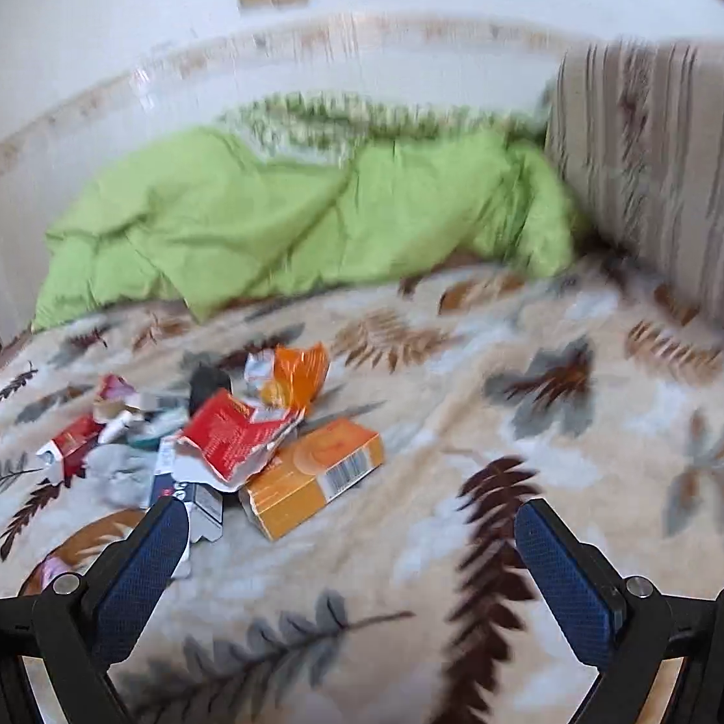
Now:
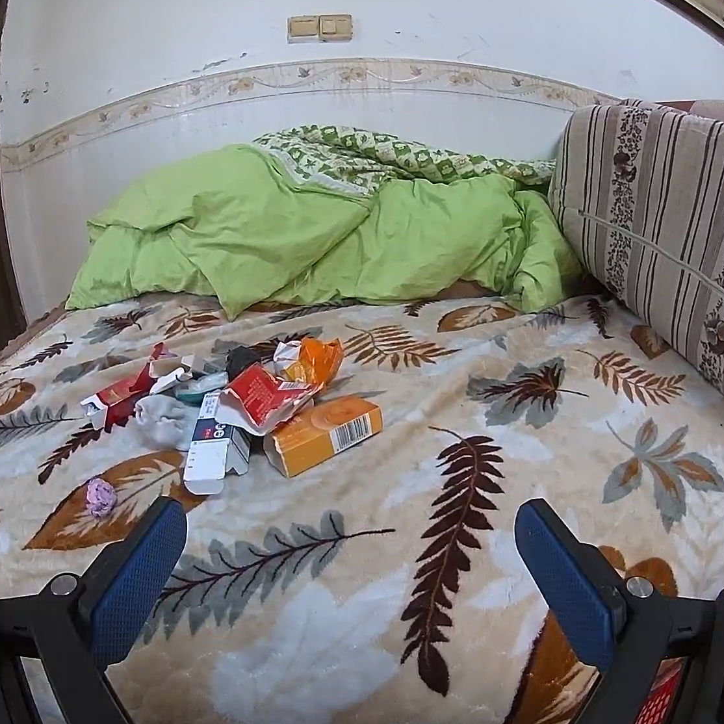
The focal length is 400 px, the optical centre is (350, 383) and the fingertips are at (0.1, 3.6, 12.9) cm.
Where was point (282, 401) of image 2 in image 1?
[254, 442]
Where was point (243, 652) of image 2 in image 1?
out of view
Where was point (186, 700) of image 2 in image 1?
out of view
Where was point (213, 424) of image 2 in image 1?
[171, 483]
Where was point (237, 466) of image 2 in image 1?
[208, 533]
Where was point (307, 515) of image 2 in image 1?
[298, 598]
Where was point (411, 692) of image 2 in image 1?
out of view
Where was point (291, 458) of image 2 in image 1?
[272, 519]
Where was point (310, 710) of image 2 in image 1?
out of view
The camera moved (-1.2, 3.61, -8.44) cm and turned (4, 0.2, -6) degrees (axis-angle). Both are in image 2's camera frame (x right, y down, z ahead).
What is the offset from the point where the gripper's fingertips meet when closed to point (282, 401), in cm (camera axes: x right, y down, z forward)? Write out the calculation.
In image 1: (254, 442)
Lens distortion: small
With the camera's turn undone = (254, 442) rotated by (-4, -0.2, 6) degrees = (244, 460)
Shift in y = 460 − 401 = 59 px
Pixels from centre = 460 − 383 = 77 px
Depth = (focal length × move down − pixels from centre × move ahead) / shift = (400 × 3.61 − 77 × (-8.44)) / 59 = (1444 − (-649.88)) / 59 = 2093.88 / 59 = 35.5 cm
Right of the camera = (x − centre x) × depth / focal length = (282 − 350) × 35.5 / 400 = -6.0 cm
Down from the camera = (y − centre y) × depth / focal length = (401 − 383) × 35.5 / 400 = 1.6 cm
Offset = (right, down, depth) − fingertips = (-6.0, 1.6, 35.5) − (0.1, 3.6, 12.9) = (-6.1, -2.0, 22.6) cm
Between the fingers? no
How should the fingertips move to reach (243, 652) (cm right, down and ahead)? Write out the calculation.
In image 1: out of view, so can't triangulate
Depth ≈ 18.3 cm
Right of the camera ≈ -6.1 cm
Down from the camera ≈ 15.2 cm
Offset = (right, down, depth) − fingertips = (-6.1, 15.2, 18.3) − (0.1, 3.6, 12.9) = (-6.2, 11.6, 5.4) cm
Between the fingers? no
